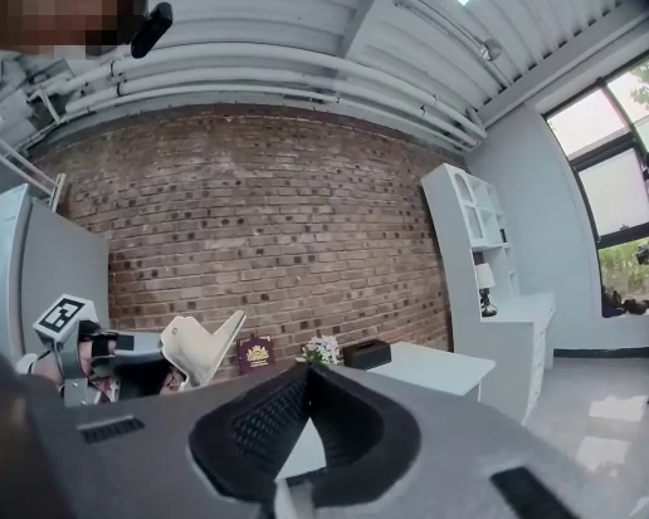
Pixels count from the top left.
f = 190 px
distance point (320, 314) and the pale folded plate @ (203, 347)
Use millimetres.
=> 870 millimetres
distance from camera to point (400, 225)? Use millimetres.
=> 1346 millimetres
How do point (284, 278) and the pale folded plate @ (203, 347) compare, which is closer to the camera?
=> the pale folded plate @ (203, 347)
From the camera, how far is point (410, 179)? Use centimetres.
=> 152.0 centimetres
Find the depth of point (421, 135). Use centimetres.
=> 177.9 centimetres
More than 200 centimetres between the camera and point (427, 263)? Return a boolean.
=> false
